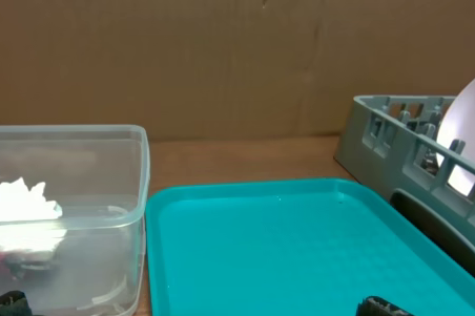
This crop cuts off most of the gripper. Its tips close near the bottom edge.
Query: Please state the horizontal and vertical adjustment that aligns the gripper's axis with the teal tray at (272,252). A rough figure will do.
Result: 8 centimeters to the right, 15 centimeters down
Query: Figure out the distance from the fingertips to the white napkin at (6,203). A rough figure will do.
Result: 29 centimeters
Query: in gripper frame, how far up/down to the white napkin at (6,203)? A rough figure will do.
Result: 8 centimeters down
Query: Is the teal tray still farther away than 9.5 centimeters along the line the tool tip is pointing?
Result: yes
